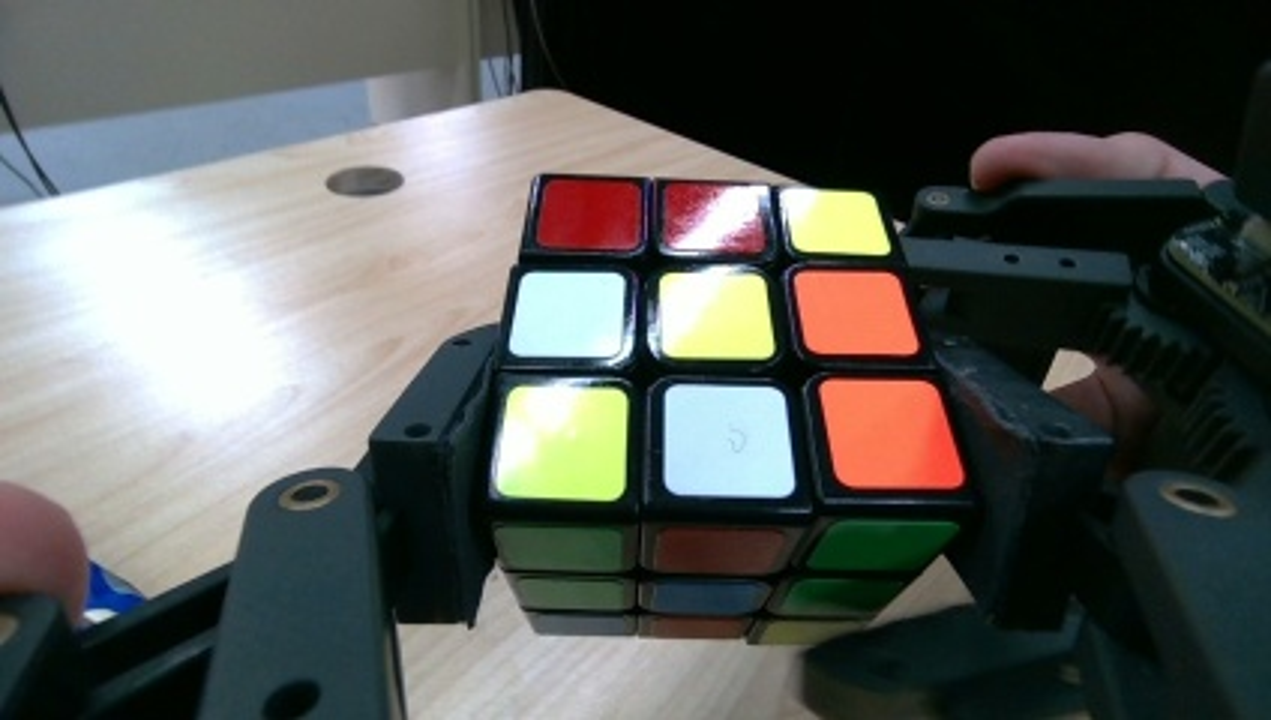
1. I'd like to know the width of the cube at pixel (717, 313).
Maybe 5.4 centimeters.
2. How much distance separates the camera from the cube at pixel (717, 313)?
8.3 centimeters, roughly.
